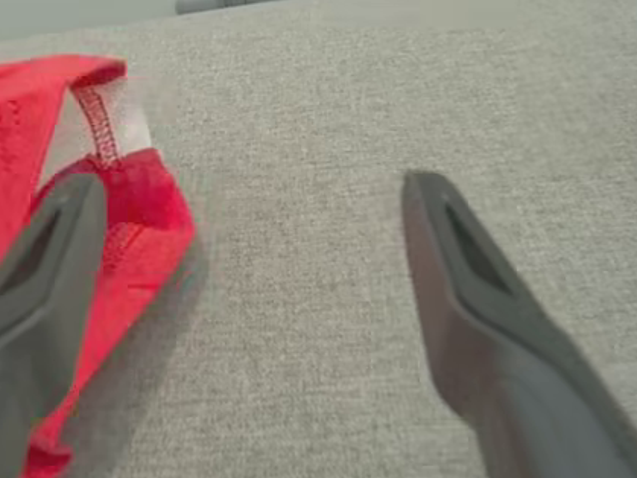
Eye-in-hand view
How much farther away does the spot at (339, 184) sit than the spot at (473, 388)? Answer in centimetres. around 14.2 centimetres
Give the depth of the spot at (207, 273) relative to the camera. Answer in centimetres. around 20.6 centimetres
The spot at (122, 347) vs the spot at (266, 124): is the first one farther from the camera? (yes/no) no
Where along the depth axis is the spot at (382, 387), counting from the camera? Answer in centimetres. around 17.7 centimetres
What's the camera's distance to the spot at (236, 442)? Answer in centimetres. around 17.1 centimetres
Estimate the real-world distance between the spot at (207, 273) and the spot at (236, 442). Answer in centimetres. around 5.1 centimetres
